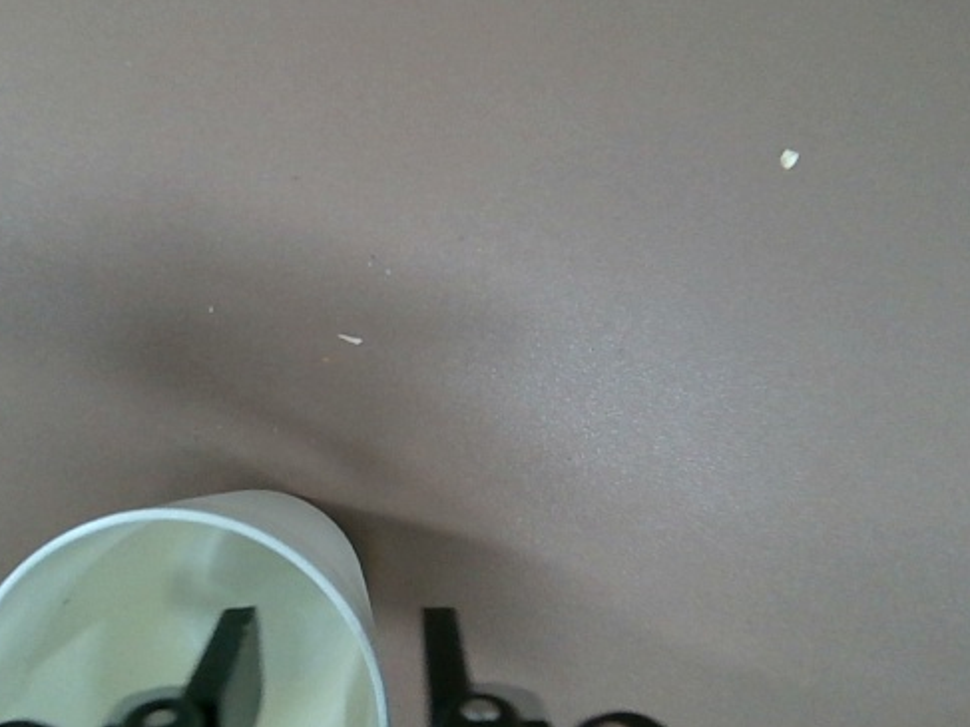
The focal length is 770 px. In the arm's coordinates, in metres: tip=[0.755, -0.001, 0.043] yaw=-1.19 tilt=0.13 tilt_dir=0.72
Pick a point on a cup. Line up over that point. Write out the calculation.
Cup: pixel (116, 612)
Going straight down, the gripper lands at: (355, 586)
Error right in the picture ≈ -0.054 m
Error up in the picture ≈ 0.002 m
Picture right, in the arm's axes = (cos(yaw), sin(yaw)) = (cos(-1.19), sin(-1.19)) = (0.372, -0.928)
Picture up, in the arm's axes = (-sin(yaw), cos(yaw)) = (0.928, 0.372)
Move = error right × picture right + error up × picture up = -0.054 × (0.372, -0.928) + 0.002 × (0.928, 0.372) = (-0.018, 0.051) m
Goal = tip + move = (0.755, -0.001) + (-0.018, 0.051) = (0.737, 0.050) m
Distance to move = √((-0.018)² + 0.051²) = 0.054 m
Lined up to begin with (within 0.02 m)? 0.054 ≥ 0.02, so no
